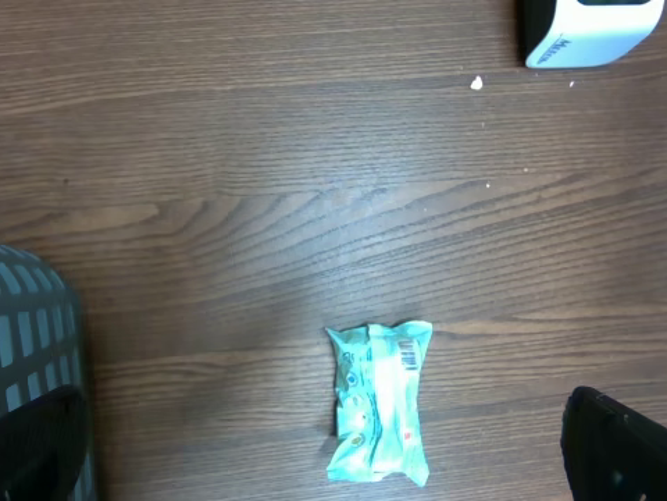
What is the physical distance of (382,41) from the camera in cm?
38.7

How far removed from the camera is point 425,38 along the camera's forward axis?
39.2 centimetres

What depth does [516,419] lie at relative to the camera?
1.300 feet

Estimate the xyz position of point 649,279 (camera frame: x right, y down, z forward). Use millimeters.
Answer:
(287, 26, 415)

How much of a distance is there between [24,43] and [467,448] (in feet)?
1.624

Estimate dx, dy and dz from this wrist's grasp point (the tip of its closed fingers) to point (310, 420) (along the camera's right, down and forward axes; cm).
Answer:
(-1.5, 10.7, 27.8)

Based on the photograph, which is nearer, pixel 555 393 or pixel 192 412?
pixel 192 412

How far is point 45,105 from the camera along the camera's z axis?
13.78 inches

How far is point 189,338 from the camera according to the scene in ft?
1.185

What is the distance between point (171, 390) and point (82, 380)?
6.7cm

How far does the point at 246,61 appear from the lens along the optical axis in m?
0.371

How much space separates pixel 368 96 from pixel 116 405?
1.074 feet

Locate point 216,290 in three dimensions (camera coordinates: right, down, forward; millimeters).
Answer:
(-96, 32, 365)

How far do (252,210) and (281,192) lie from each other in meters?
0.028

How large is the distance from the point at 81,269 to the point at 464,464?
0.358m

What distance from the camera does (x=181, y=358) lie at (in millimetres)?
360

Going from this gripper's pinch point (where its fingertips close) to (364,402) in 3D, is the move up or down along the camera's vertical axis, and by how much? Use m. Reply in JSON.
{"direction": "down", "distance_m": 0.084}

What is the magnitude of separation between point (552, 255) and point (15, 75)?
0.471 m

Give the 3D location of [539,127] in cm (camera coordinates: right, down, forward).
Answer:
(18.2, -10.9, 40.4)

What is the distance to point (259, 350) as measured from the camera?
1.208ft

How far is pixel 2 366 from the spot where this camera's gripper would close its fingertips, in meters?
0.185

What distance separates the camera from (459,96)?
0.395 m

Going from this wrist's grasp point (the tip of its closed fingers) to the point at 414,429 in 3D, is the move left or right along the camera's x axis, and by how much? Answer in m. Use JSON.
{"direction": "right", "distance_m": 0.067}

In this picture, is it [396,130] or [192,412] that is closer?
[192,412]
